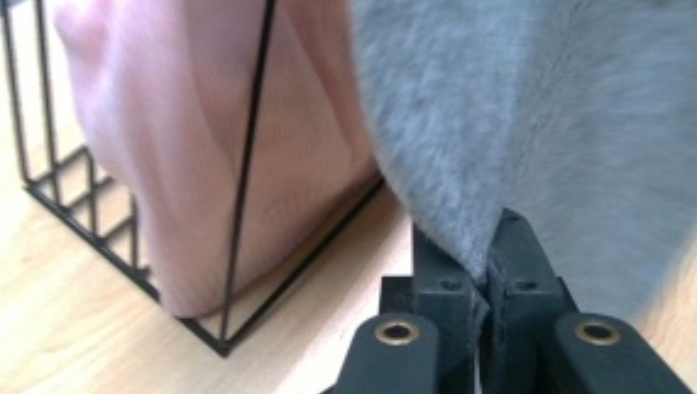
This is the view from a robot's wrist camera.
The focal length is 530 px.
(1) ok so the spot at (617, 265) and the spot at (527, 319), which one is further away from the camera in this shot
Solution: The spot at (617, 265).
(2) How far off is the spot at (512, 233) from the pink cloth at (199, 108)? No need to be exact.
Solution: 4 in.
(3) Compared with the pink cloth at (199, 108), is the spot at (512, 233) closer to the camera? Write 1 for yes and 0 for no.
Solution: 1
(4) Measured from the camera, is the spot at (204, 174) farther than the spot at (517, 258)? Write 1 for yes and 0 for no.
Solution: 1
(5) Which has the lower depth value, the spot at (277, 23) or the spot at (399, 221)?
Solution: The spot at (277, 23).
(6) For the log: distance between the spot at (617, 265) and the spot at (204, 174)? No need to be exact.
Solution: 6 in.
